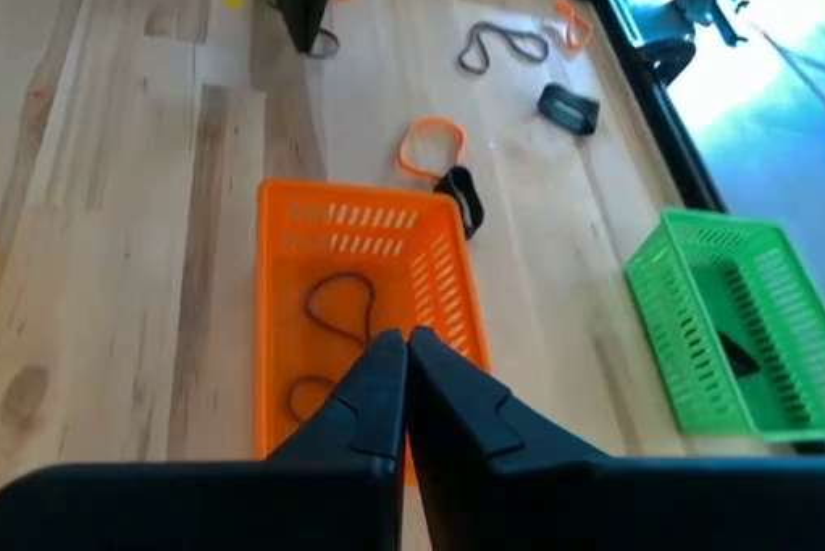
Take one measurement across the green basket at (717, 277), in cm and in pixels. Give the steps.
Real size ≈ 12.1 cm
Edge pixels: (658, 360), (822, 302)
Size in pixels = √((822 − 658)² + (360 − 302)²) = 174 px
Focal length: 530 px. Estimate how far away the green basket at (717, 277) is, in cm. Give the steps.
Distance = focal length × real size ÷ size in pixels = 530 × 12.1 ÷ 174 = 36.9 cm
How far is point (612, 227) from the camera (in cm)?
41.4
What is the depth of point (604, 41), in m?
0.55
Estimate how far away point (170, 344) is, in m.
0.27
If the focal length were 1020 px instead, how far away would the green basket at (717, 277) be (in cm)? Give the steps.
Distance = focal length × real size ÷ size in pixels = 1020 × 12.1 ÷ 174 = 70.9 cm
